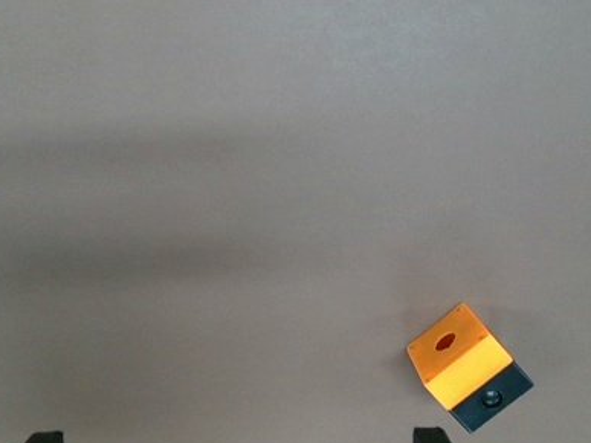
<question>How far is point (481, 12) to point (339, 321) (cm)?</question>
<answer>Roughly 29.9 cm.</answer>
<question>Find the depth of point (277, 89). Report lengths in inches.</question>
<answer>Roughly 20.0 in.</answer>
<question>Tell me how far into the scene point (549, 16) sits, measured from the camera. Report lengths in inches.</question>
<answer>Roughly 19.7 in.</answer>
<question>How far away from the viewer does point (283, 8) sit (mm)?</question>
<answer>Roughly 491 mm.</answer>
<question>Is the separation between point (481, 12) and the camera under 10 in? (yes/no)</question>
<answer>No.</answer>
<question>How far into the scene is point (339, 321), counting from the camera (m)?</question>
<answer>Roughly 0.561 m.</answer>
